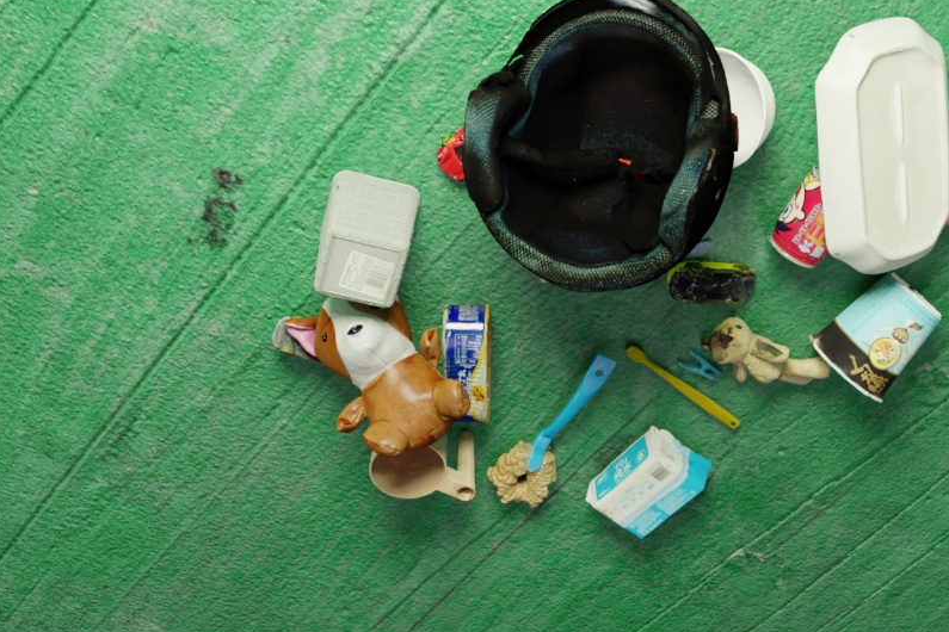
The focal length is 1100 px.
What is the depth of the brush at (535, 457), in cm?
128.9
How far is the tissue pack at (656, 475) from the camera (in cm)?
134.1
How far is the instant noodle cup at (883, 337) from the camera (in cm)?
124.0
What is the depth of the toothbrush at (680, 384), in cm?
130.1
